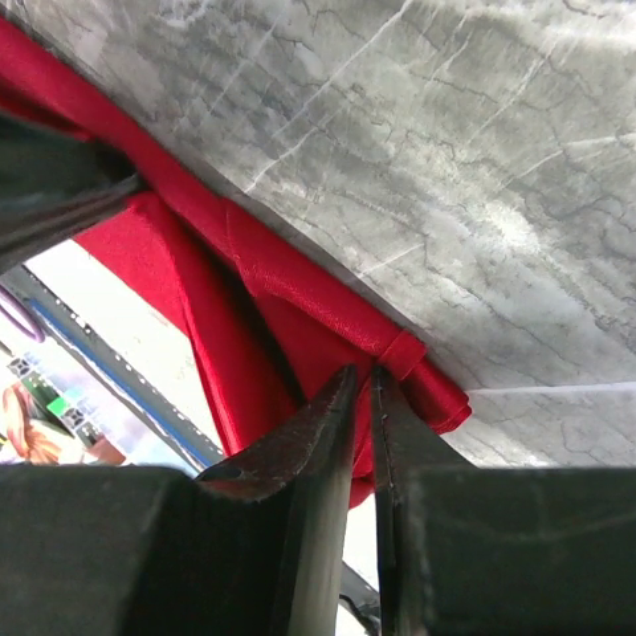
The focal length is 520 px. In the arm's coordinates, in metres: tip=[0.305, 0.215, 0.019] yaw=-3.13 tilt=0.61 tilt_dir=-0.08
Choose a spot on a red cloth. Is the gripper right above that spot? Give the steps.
Red cloth: pixel (272, 325)
Where the gripper would land: (362, 379)
Gap right in the picture ≈ -0.025 m
Gap up in the picture ≈ 0.014 m
Picture right, in the arm's axes = (cos(yaw), sin(yaw)) = (cos(-3.13), sin(-3.13)) = (-1.000, -0.012)
Picture up, in the arm's axes = (-sin(yaw), cos(yaw)) = (0.012, -1.000)
Move = gap right · picture right + gap up · picture up = -0.025 · (-1.000, -0.012) + 0.014 · (0.012, -1.000) = (0.025, -0.014) m
New position = tip + move = (0.305, 0.215) + (0.025, -0.014) = (0.330, 0.201) m
Distance to move = √(0.025² + (-0.014)²) = 0.029 m
Lined up (within 0.02 m)? 0.029 ≥ 0.02, so no
